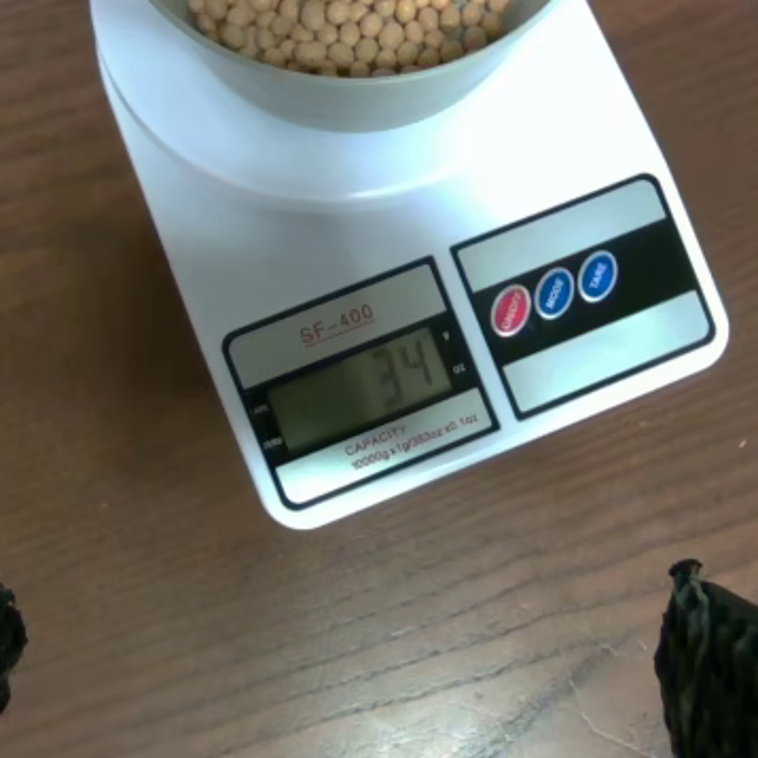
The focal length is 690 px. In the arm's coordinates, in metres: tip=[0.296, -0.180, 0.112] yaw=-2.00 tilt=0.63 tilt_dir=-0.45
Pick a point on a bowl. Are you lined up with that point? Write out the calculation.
Bowl: pixel (354, 104)
Spot straight below the gripper: (336, 556)
Gap right in the picture ≈ 0.004 m
Gap up in the picture ≈ 0.114 m
Picture right, in the arm's axes = (cos(yaw), sin(yaw)) = (cos(-2.00), sin(-2.00)) = (-0.416, -0.909)
Picture up, in the arm's axes = (-sin(yaw), cos(yaw)) = (0.909, -0.416)
Move = gap right × picture right + gap up × picture up = 0.004 × (-0.416, -0.909) + 0.114 × (0.909, -0.416) = (0.102, -0.051) m
Goal = tip + move = (0.296, -0.180) + (0.102, -0.051) = (0.398, -0.231) m
Length of the move = √(0.102² + (-0.051)²) = 0.114 m
Lined up (within 0.02 m)? 0.114 ≥ 0.02, so no
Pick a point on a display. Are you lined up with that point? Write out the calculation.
Display: pixel (388, 377)
Spot straight below the gripper: (336, 556)
Gap right in the picture ≈ 0.016 m
Gap up in the picture ≈ 0.052 m
Picture right, in the arm's axes = (cos(yaw), sin(yaw)) = (cos(-2.00), sin(-2.00)) = (-0.416, -0.909)
Picture up, in the arm's axes = (-sin(yaw), cos(yaw)) = (0.909, -0.416)
Move = gap right × picture right + gap up × picture up = 0.016 × (-0.416, -0.909) + 0.052 × (0.909, -0.416) = (0.041, -0.036) m
Goal = tip + move = (0.296, -0.180) + (0.041, -0.036) = (0.337, -0.216) m
Length of the move = √(0.041² + (-0.036)²) = 0.055 m
Lined up (within 0.02 m)? 0.055 ≥ 0.02, so no
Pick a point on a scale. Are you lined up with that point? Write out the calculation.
Scale: pixel (445, 280)
Spot straight below the gripper: (336, 556)
Gap right in the picture ≈ 0.032 m
Gap up in the picture ≈ 0.082 m
Picture right, in the arm's axes = (cos(yaw), sin(yaw)) = (cos(-2.00), sin(-2.00)) = (-0.416, -0.909)
Picture up, in the arm's axes = (-sin(yaw), cos(yaw)) = (0.909, -0.416)
Move = gap right × picture right + gap up × picture up = 0.032 × (-0.416, -0.909) + 0.082 × (0.909, -0.416) = (0.061, -0.063) m
Goal = tip + move = (0.296, -0.180) + (0.061, -0.063) = (0.357, -0.243) m
Length of the move = √(0.061² + (-0.063)²) = 0.088 m
Lined up (within 0.02 m)? 0.088 ≥ 0.02, so no
